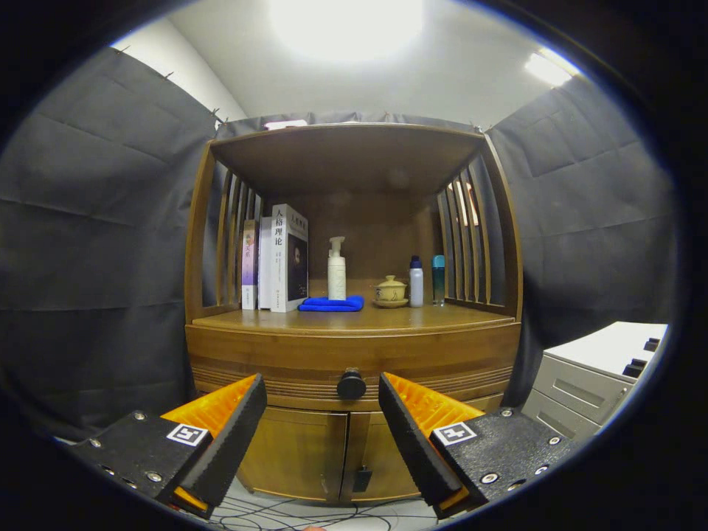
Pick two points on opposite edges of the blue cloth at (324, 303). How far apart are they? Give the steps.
Actual size ≈ 13.4 cm
Edge pixels: (302, 303), (363, 303)
Apparent size = 363 - 302 = 61 px
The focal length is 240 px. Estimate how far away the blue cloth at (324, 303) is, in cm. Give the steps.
Distance from the camera = focal length · actual size / apparent size = 240 · 13.4 / 61 = 52.7 cm
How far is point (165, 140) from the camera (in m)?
0.83
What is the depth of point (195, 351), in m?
0.33
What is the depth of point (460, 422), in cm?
6.4
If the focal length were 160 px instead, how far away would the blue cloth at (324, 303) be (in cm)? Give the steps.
Distance from the camera = focal length · actual size / apparent size = 160 · 13.4 / 61 = 35.1 cm
